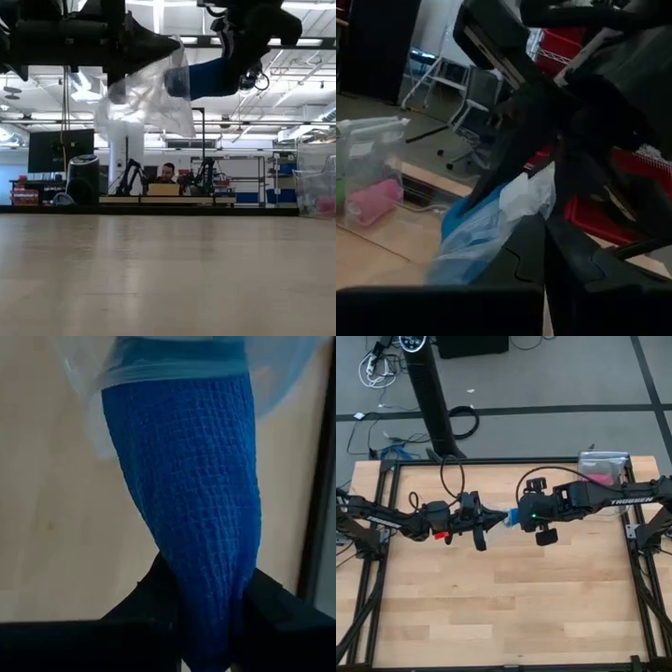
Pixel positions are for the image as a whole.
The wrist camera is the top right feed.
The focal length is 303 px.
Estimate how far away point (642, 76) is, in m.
0.121
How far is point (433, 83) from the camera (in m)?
4.815
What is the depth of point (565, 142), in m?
0.180
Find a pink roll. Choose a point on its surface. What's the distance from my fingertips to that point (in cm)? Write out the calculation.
Where the fingertips would meet: at (542, 223), depth ≈ 11.0 cm
Pink roll: at (373, 202), depth ≈ 47.6 cm
Forward = object depth - fingertip depth = 47.6 - 11.0 = 36.6 cm
Right of the fingertips ≈ -23.3 cm
Down from the fingertips ≈ 3.1 cm
Distance = √(forward² + right² + down²) = √(36.6² + (-23.3)² + 3.1²) = 43.5 cm
